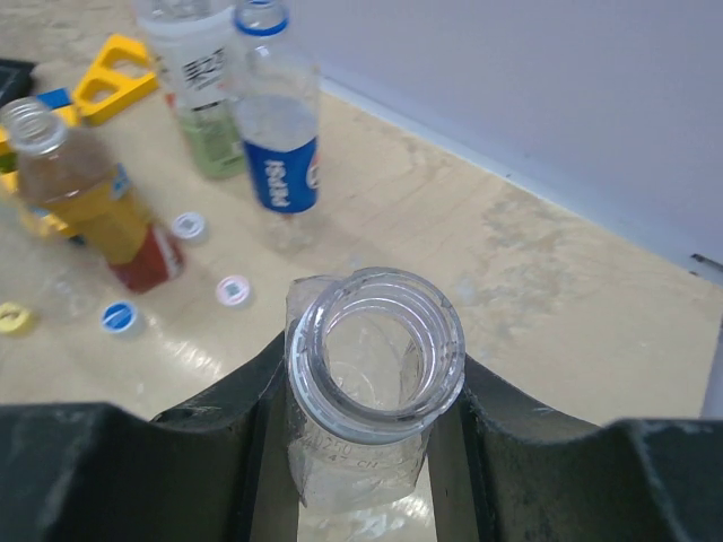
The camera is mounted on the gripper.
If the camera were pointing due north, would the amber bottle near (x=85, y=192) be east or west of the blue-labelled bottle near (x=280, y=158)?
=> west
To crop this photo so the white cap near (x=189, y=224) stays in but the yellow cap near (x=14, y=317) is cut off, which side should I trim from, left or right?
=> left
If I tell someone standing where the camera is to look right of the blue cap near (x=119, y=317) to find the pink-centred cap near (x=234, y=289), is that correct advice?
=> yes
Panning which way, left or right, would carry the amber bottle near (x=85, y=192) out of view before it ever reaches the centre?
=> right
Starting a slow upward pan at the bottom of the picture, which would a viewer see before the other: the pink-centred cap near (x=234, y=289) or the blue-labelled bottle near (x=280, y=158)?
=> the pink-centred cap
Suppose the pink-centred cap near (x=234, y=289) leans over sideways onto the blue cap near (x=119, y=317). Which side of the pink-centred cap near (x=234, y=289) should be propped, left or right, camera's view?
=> left
